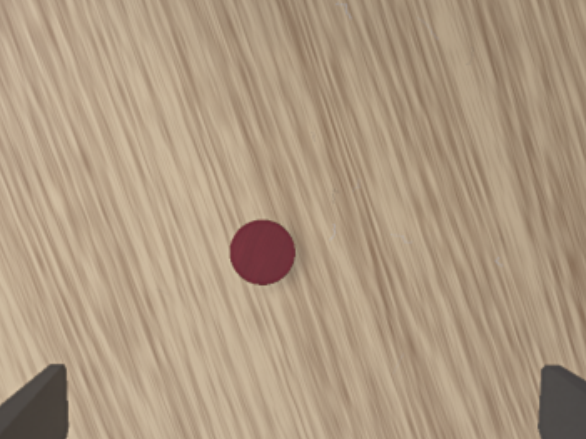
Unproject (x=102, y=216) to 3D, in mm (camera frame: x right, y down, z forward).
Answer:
(-74, -1, 256)

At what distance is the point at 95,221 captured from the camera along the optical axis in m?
0.256

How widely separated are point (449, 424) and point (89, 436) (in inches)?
5.70

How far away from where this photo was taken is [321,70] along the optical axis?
10.05 inches

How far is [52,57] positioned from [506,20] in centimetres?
17.2

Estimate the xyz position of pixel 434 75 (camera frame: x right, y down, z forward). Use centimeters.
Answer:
(5.3, -5.4, 25.7)

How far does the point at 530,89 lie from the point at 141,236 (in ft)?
0.520

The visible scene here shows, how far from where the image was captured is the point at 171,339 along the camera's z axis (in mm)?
261

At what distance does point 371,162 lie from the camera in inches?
10.18

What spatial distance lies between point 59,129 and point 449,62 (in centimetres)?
15.1

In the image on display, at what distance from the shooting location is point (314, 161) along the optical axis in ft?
0.845

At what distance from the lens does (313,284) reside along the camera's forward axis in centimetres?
26.1

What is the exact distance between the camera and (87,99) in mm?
252

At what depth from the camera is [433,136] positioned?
0.849ft
